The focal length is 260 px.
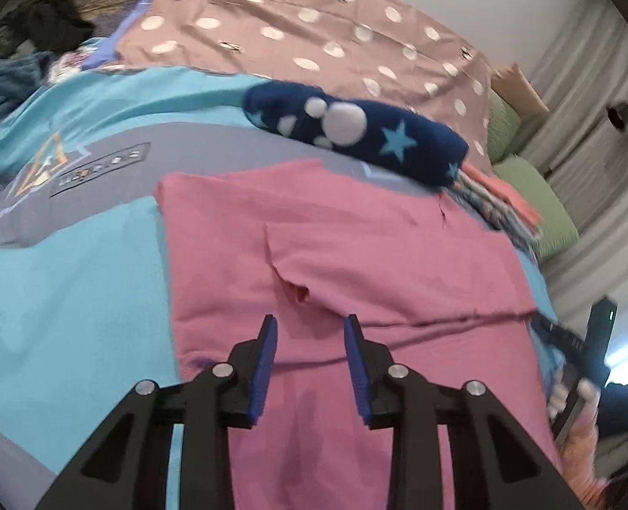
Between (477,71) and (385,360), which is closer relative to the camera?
(385,360)

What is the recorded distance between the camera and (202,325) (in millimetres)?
137

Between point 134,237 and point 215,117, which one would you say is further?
point 215,117

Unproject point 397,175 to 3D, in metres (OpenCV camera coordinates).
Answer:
(0.120, -0.115, 0.354)

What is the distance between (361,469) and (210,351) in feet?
0.380

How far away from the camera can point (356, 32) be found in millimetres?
666

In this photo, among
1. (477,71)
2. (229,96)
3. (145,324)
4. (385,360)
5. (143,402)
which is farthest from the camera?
(477,71)

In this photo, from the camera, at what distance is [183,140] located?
10.43 inches

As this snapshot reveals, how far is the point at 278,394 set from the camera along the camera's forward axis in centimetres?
13.2

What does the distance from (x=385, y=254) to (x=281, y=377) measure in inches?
5.35

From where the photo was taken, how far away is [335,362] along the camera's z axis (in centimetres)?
15.5

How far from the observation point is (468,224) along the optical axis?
339 mm

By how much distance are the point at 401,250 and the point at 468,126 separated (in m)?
1.030

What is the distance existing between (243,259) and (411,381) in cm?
12.9

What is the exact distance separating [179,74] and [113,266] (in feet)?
1.403

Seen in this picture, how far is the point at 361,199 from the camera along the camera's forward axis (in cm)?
26.3

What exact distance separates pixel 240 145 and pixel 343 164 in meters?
0.129

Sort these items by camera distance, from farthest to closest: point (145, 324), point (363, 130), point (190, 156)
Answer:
point (363, 130), point (190, 156), point (145, 324)

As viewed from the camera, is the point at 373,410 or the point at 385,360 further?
the point at 385,360

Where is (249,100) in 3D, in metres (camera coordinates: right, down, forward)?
(-0.095, -0.231, 0.334)

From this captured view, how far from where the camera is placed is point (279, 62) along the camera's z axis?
0.521 meters

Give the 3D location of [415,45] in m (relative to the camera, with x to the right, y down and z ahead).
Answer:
(0.404, -0.825, 0.730)

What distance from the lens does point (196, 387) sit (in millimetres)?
65
